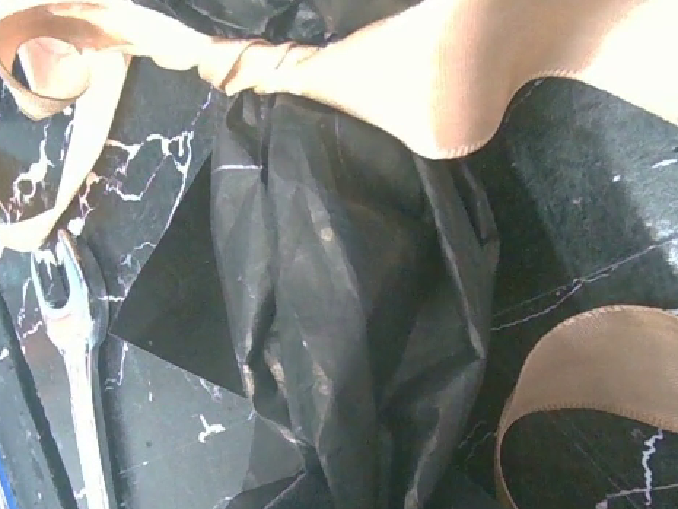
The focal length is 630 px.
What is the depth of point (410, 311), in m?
0.087
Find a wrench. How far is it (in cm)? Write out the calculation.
Position in the image: (75, 320)
Edge pixels: (57, 231), (111, 476)
Size in pixels = √((111 - 57)² + (476 - 231)²) = 251 px
Real size ≈ 10.3 cm
Depth = focal length · real size / size in pixels = 630 · 10.3 / 251 = 25.9 cm
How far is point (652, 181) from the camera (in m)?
0.108
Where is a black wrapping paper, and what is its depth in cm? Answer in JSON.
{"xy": [355, 239], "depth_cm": 8.4}
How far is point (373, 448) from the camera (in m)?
0.078
